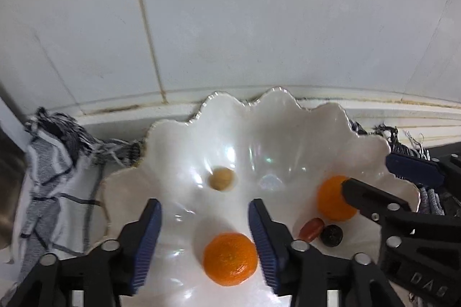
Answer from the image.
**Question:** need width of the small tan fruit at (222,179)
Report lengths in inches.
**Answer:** My estimate is 0.9 inches.

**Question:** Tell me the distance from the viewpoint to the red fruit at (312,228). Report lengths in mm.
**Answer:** The red fruit at (312,228) sits about 174 millimeters away.

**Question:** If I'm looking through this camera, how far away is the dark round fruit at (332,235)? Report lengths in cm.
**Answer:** That's 17.0 centimeters.

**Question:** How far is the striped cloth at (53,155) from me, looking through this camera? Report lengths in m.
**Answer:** Approximately 0.202 meters.

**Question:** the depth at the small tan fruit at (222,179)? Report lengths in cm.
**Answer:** Maybe 21.0 centimeters.

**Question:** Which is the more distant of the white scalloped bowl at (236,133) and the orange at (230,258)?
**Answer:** The white scalloped bowl is the more distant one.

